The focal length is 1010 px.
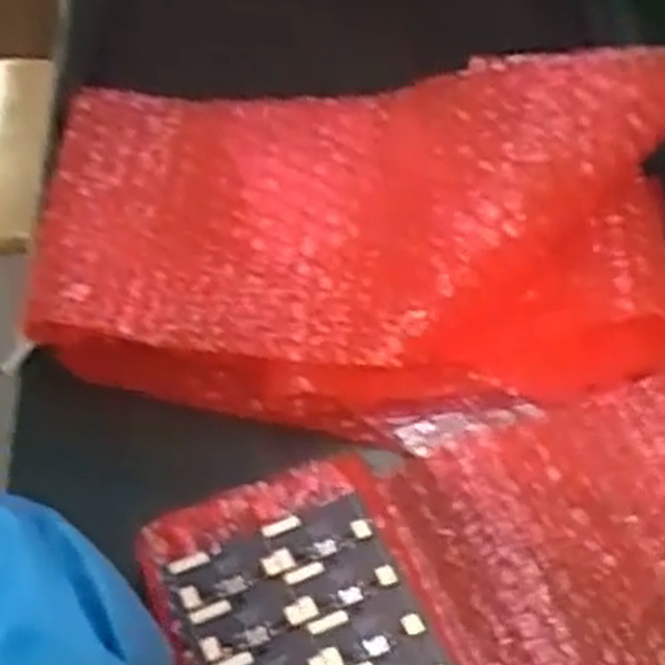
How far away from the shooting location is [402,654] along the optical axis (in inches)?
13.53

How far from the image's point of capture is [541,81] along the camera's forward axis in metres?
0.459

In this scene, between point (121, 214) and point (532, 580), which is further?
point (121, 214)

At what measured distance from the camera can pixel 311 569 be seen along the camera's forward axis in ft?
1.215

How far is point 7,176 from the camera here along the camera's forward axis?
125.5cm

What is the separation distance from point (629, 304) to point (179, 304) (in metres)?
0.196

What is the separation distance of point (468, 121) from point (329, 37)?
1.277 ft

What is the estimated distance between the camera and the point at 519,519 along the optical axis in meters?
0.399

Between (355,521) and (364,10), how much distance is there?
50.7cm

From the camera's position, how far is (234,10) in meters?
0.840

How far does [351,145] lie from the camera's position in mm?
496

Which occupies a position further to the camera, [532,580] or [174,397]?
[174,397]

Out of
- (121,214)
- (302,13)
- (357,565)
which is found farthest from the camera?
(302,13)

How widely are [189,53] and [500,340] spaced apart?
560 millimetres

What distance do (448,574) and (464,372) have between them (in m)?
0.098

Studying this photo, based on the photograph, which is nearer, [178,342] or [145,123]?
[178,342]

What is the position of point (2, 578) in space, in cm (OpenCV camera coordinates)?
(-6.9, 5.2, 21.8)

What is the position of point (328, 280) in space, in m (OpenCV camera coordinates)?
(-0.001, -0.022, 0.457)

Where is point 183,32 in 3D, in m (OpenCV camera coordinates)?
(-0.116, -0.238, 0.897)

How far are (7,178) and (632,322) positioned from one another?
0.973m

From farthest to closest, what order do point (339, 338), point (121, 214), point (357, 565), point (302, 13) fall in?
point (302, 13) > point (121, 214) > point (339, 338) > point (357, 565)

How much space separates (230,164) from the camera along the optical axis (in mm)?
501

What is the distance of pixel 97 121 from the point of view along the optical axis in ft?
1.708
